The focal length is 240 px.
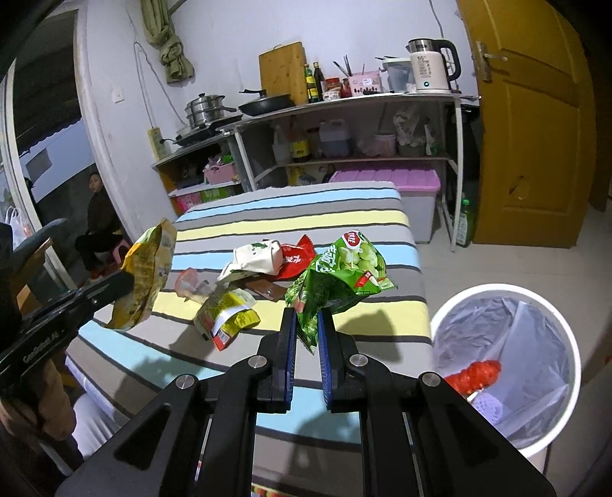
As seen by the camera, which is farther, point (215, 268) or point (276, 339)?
point (215, 268)

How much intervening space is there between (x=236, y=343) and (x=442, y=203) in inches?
55.88

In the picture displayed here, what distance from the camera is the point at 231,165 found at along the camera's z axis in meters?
1.127

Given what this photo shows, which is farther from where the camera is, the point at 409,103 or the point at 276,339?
the point at 409,103

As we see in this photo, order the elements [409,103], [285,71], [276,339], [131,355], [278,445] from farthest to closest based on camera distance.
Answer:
1. [285,71]
2. [409,103]
3. [131,355]
4. [278,445]
5. [276,339]

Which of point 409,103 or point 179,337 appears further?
point 409,103

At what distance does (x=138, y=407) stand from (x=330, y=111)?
4.645ft

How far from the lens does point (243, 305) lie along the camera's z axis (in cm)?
25.5

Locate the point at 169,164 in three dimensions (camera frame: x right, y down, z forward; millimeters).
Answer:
(-922, -632, 1335)

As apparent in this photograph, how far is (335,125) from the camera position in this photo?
3.635ft

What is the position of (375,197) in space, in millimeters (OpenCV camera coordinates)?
(141, -117, 442)

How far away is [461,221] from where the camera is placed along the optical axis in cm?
92.2

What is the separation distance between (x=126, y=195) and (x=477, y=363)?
69.47 inches

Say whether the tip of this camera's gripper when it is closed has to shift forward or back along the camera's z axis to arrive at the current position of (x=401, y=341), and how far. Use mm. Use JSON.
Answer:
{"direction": "forward", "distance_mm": 66}

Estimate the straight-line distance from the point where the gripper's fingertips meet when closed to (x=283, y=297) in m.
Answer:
0.152

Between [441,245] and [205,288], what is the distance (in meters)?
1.115

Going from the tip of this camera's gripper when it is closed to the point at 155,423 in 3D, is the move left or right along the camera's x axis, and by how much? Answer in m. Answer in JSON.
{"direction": "left", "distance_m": 0.045}

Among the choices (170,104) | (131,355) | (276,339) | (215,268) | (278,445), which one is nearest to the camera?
(276,339)

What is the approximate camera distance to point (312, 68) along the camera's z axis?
103.3 cm

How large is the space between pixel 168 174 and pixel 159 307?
1.436 meters

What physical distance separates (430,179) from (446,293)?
523 millimetres

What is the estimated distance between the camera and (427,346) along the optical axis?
186 mm

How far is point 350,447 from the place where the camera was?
129mm

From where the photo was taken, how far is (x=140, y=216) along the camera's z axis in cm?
127.4

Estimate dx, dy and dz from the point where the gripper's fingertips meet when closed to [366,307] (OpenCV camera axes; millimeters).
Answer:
(64, 17, 109)

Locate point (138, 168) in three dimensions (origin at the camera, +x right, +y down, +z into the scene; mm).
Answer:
(-1073, -571, 1171)

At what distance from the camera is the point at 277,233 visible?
0.412 m
